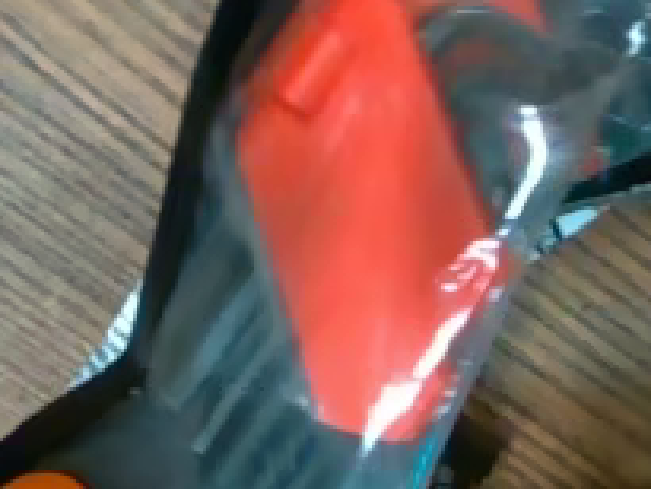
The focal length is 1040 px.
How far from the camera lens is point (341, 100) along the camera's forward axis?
0.109m

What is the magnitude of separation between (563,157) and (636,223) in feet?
0.124

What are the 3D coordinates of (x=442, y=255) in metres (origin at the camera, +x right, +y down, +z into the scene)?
(0.012, 0.001, 0.106)

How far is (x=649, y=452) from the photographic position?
5.87 inches

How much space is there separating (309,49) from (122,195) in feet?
0.139

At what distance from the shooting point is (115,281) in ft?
0.474

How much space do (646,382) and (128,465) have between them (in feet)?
0.240

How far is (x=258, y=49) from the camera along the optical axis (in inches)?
4.52

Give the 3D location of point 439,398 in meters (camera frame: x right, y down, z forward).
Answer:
(0.012, 0.016, 0.109)

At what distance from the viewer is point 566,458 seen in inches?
5.90

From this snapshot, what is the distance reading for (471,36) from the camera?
0.107m

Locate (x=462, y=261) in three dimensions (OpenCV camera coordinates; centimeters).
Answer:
(1.4, 0.2, 10.6)

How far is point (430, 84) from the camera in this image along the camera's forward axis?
10.7 cm

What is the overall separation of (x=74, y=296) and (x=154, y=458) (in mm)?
37

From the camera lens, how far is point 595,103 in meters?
0.107

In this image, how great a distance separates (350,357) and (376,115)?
25 millimetres

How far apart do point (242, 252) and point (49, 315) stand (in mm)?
45

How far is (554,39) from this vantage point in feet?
0.350
